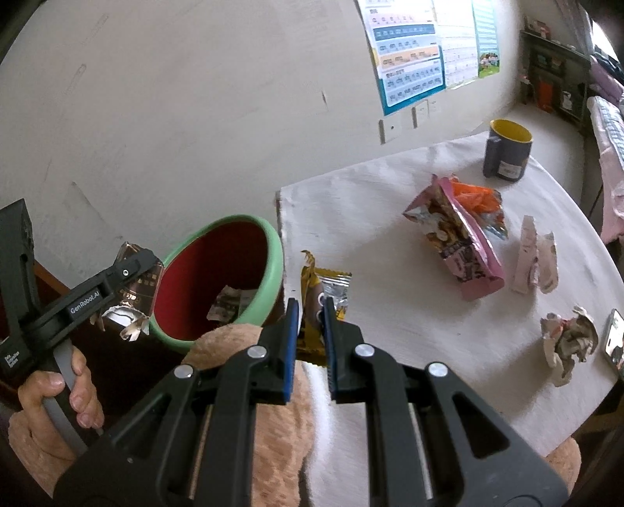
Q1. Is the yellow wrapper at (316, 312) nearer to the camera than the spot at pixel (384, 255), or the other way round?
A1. the yellow wrapper at (316, 312)

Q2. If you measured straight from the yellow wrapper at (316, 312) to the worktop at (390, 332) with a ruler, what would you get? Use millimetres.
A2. 156 millimeters

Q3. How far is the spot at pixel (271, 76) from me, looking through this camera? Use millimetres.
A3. 419 millimeters

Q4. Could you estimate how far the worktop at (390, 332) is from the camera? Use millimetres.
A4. 237 millimeters

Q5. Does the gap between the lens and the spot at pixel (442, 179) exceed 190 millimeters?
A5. yes

